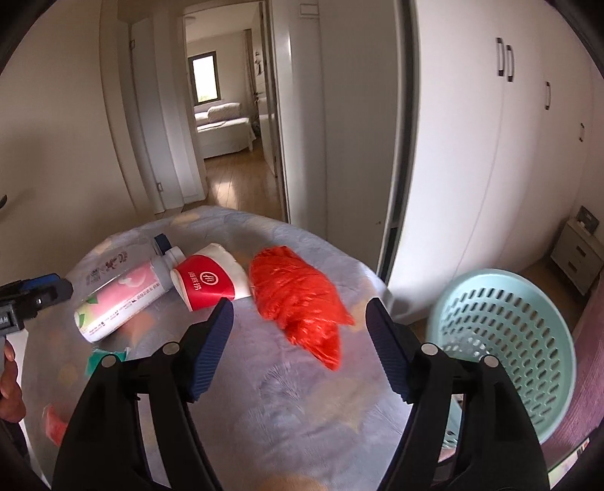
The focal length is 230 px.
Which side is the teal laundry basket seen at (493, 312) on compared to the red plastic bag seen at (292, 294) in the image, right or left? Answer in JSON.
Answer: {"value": "right"}
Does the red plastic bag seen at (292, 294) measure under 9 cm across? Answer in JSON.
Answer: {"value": true}
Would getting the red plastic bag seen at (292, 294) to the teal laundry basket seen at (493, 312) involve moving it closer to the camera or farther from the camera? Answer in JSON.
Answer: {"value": "farther"}
